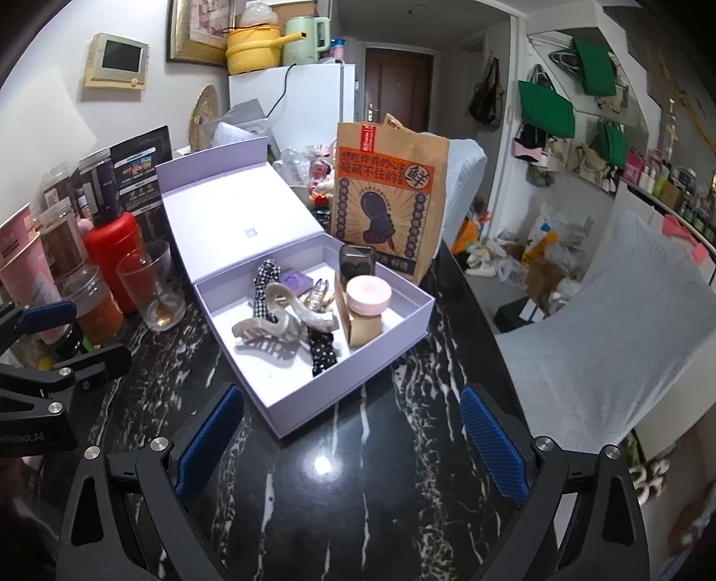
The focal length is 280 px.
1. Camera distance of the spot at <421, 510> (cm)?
The scene depth at the spot at <421, 510> is 19 centimetres.
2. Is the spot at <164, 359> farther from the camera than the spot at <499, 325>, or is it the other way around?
Between the spot at <164, 359> and the spot at <499, 325>, the more distant from the lens is the spot at <499, 325>.
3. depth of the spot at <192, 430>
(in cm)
The picture puts the spot at <192, 430> at a depth of 7 centimetres.
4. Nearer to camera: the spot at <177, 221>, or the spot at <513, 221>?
Comparing how far the spot at <177, 221> and the spot at <513, 221> are from the camera, the nearer is the spot at <177, 221>.
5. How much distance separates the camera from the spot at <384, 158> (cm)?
From where the picture was taken, the spot at <384, 158> is about 32 centimetres away.
